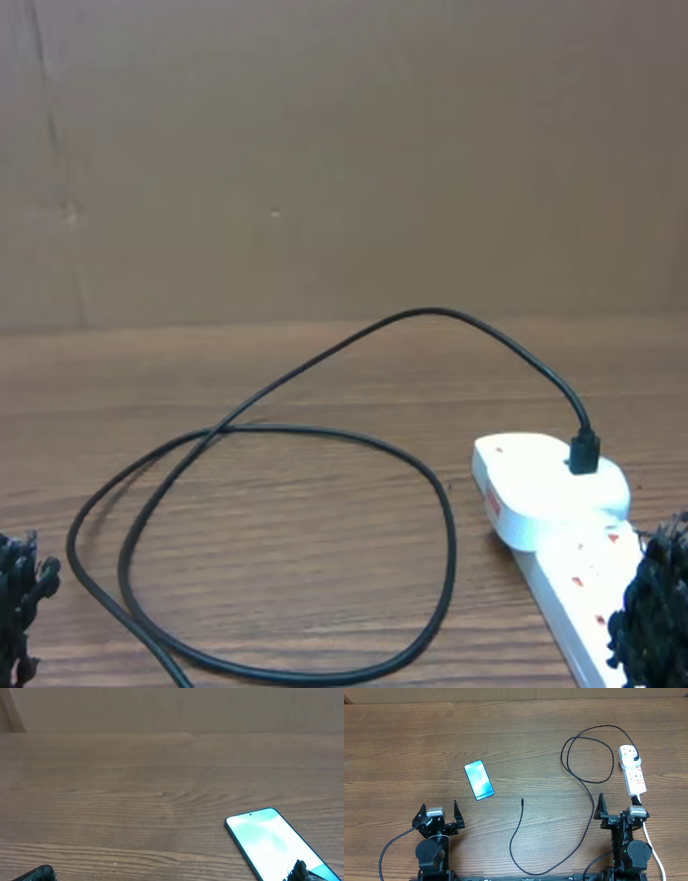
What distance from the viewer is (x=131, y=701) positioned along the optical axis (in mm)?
578

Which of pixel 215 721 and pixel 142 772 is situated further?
pixel 215 721

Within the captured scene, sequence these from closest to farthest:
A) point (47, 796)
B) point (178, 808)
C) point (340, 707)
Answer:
point (178, 808) → point (47, 796) → point (340, 707)

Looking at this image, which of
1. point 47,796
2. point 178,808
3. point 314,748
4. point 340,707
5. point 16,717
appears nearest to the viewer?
point 178,808

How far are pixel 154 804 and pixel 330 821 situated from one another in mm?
243

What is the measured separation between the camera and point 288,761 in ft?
1.48

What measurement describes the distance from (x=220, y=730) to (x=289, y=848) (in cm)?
37.5

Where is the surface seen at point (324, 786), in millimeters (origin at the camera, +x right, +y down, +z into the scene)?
(240, 4, 380)

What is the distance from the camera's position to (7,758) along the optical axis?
0.54 metres

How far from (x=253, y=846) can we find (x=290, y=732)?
1.265 ft

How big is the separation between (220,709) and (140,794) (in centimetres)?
30.0

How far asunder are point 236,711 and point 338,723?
22.9 centimetres

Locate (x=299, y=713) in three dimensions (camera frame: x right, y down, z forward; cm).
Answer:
(28.5, -15.8, 54.3)

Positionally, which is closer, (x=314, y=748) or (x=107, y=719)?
(x=314, y=748)

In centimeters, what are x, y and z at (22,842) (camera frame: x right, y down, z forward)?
(-19.6, 7.7, 31.8)

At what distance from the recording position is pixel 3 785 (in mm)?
441

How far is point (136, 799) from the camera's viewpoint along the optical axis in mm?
383

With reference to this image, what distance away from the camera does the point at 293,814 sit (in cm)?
33.1

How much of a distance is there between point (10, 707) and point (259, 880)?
697 millimetres

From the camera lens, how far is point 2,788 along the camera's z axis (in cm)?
43.6

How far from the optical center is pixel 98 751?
1.763ft

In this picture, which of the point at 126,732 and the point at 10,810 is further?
the point at 126,732

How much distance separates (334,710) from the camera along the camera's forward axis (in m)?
0.53
